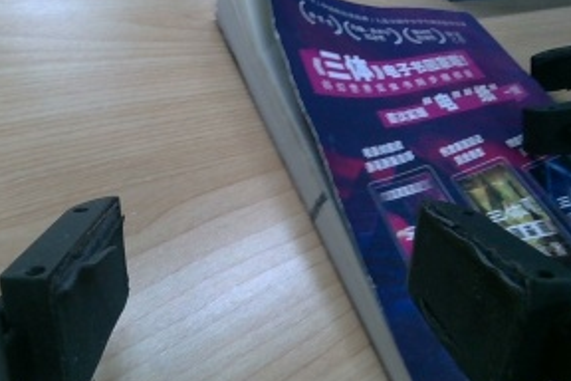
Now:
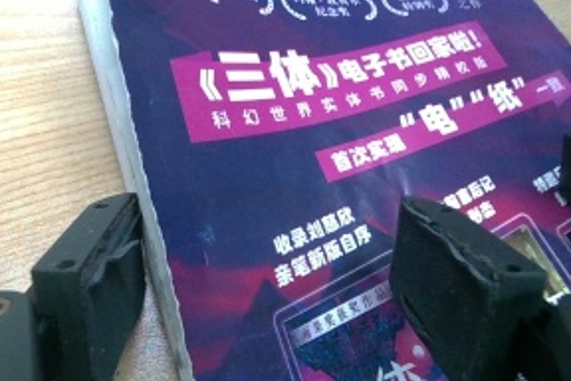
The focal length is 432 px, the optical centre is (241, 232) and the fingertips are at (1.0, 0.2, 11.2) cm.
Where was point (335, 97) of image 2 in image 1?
[383, 84]
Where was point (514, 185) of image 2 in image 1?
[495, 141]
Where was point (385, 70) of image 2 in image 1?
[411, 72]
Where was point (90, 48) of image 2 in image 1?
[232, 48]
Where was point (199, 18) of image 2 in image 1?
[307, 30]
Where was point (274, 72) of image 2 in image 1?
[348, 66]
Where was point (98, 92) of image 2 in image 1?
[240, 73]
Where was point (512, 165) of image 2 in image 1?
[492, 131]
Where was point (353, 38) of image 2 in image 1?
[389, 53]
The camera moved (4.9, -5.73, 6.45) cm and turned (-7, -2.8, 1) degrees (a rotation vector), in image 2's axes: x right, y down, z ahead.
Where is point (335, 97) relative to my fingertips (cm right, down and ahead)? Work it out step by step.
In image 1: (383, 84)
Lens distortion: small
Corrected for the turn = (383, 84) rotated by (7, 2.8, -1) degrees = (412, 16)
Disparity in y = 16 - 97 = -81 px
Pixels from centre = 16 - 232 = -216 px
Depth = (focal length * move down - pixels from centre * move ahead) / disparity = (432 * (-5.73) - (-216) * 6.45) / (-81) = (-2475.36 - (-1393.2)) / (-81) = -1082.16 / (-81) = 13.4 cm
Right of the camera = (x - centre x) * depth / focal length = (335 - 241) * 13.4 / 432 = 2.9 cm
Down from the camera = (y - centre y) * depth / focal length = (97 - 232) * 13.4 / 432 = -4.2 cm
From the fingertips = (right, down, depth) - fingertips = (2.9, -4.2, 13.4) - (1.0, 0.2, 11.2) = (1.9, -4.4, 2.2) cm
Between the fingers? no
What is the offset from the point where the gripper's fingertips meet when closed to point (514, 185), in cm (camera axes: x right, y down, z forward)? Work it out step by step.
In image 1: (495, 141)
Lens distortion: small
Corrected for the turn = (495, 141) rotated by (7, 2.8, -1) degrees = (532, 75)
Disparity in y = 75 - 185 = -110 px
Pixels from centre = 75 - 232 = -157 px
Depth = (focal length * move down - pixels from centre * move ahead) / disparity = (432 * (-5.73) - (-157) * 6.45) / (-110) = (-2475.36 - (-1012.65)) / (-110) = -1462.71 / (-110) = 13.3 cm
Right of the camera = (x - centre x) * depth / focal length = (514 - 241) * 13.3 / 432 = 8.4 cm
Down from the camera = (y - centre y) * depth / focal length = (185 - 232) * 13.3 / 432 = -1.4 cm
From the fingertips = (right, down, depth) - fingertips = (8.4, -1.4, 13.3) - (1.0, 0.2, 11.2) = (7.4, -1.6, 2.1) cm
Between the fingers? no
